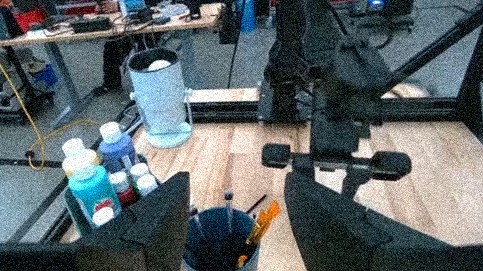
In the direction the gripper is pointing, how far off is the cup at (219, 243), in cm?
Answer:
18.2 cm.
